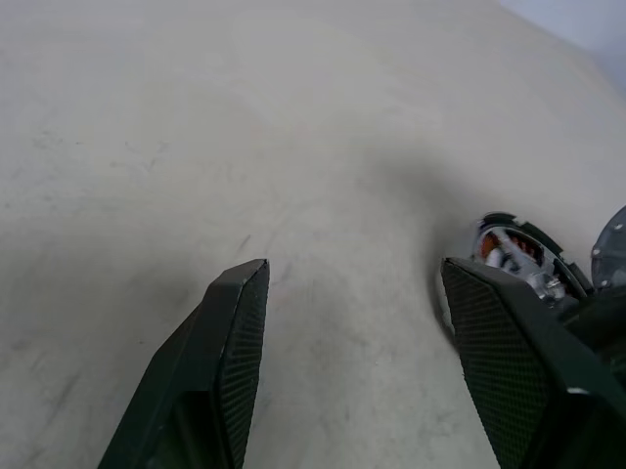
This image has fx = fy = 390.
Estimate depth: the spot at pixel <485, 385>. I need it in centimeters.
8.1 centimeters from the camera.

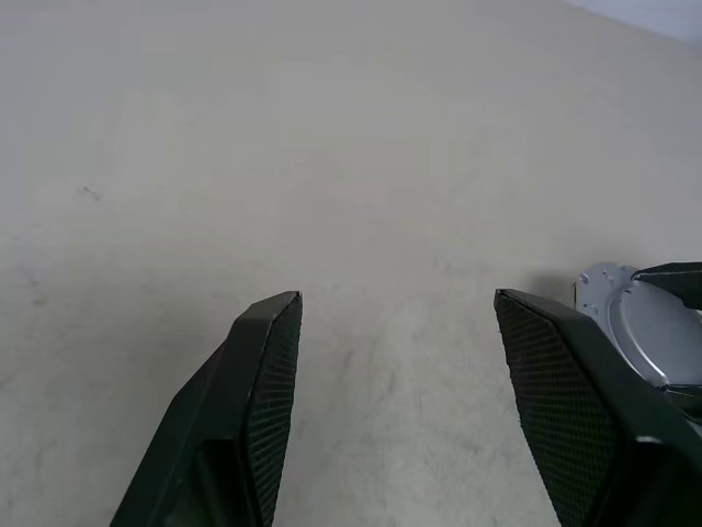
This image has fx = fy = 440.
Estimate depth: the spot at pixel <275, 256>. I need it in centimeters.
17.9 centimeters from the camera.

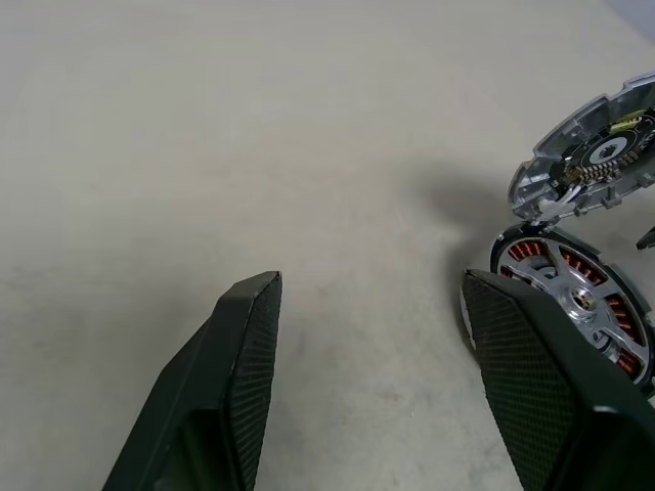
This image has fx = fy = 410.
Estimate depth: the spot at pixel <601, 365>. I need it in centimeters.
6.3 centimeters from the camera.

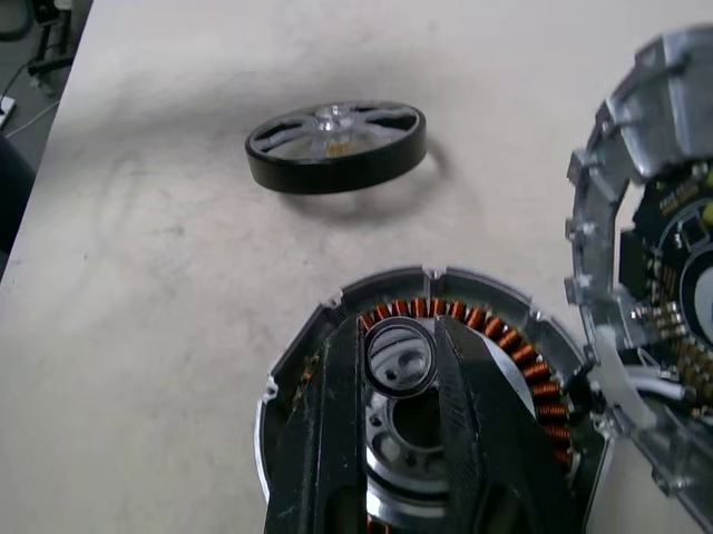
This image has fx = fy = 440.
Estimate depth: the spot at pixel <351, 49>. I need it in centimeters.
28.4 centimeters from the camera.

